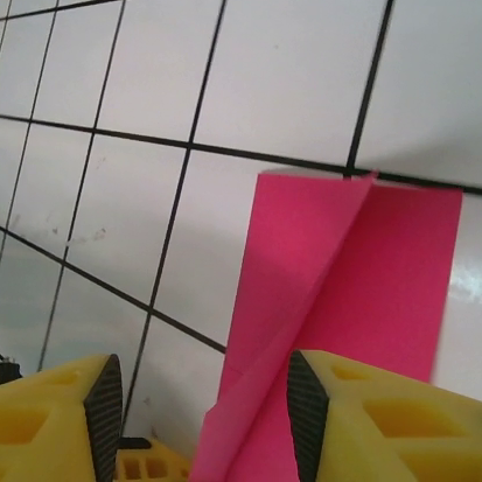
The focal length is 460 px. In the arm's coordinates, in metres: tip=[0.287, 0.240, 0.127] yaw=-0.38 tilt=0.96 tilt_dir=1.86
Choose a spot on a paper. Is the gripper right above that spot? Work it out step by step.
Paper: at (347, 265)
Going straight down, the gripper lands at: (407, 343)
Error right in the picture: about -0.021 m
Error up in the picture: about 0.031 m
Picture right, in the arm's axes = (cos(yaw), sin(yaw)) = (cos(-0.38), sin(-0.38)) = (0.929, -0.371)
Picture up, in the arm's axes = (-sin(yaw), cos(yaw)) = (0.371, 0.929)
Move = error right * picture right + error up * picture up = -0.021 * (0.929, -0.371) + 0.031 * (0.371, 0.929) = (-0.008, 0.037) m
Target = tip + move = (0.287, 0.240) + (-0.008, 0.037) = (0.279, 0.277) m
Distance to move = sqrt((-0.008)^2 + 0.037^2) = 0.038 m
Lined up (within 0.02 m)? 0.038 >= 0.02, so no
